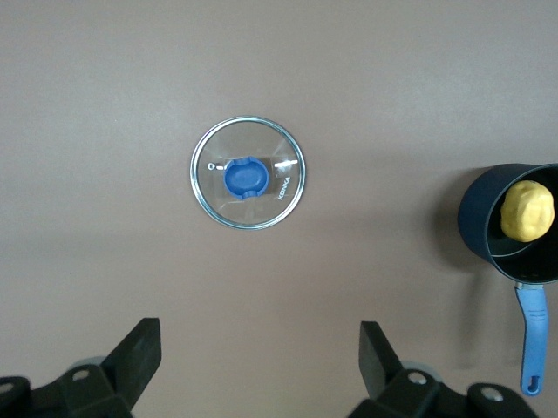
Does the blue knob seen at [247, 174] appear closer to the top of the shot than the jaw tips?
Yes
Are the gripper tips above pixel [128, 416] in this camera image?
Yes
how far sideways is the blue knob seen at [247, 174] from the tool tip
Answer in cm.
Left by 3.7cm
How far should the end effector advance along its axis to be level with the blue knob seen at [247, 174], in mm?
306mm
